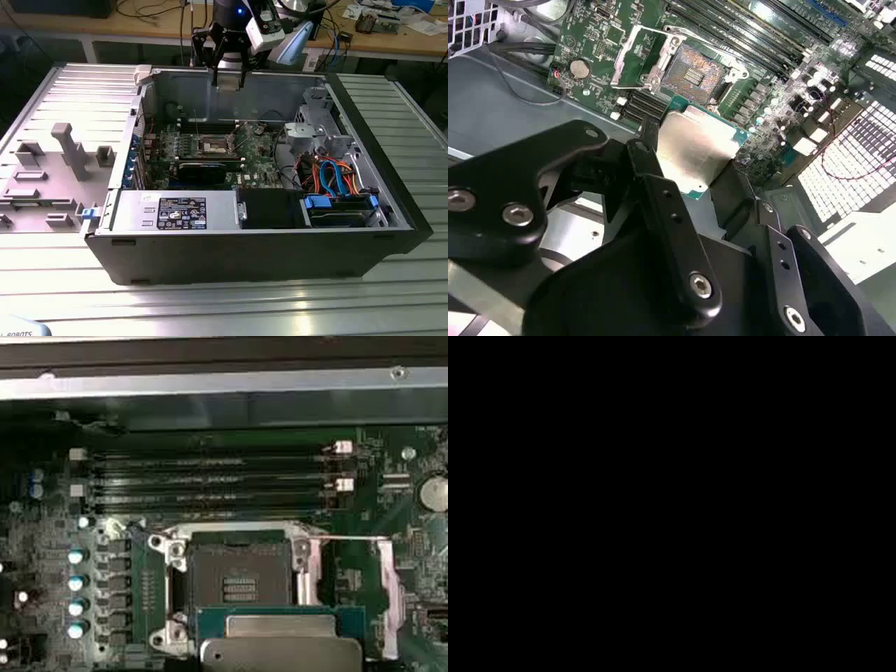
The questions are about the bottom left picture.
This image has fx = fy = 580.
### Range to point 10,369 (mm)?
Approximately 192mm

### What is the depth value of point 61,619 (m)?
Approximately 0.342m

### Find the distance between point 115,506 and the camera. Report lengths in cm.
Approximately 33.9cm

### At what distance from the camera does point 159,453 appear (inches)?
Approximately 13.3in

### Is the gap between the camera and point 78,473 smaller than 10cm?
No

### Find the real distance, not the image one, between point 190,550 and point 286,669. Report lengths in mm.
Approximately 181mm

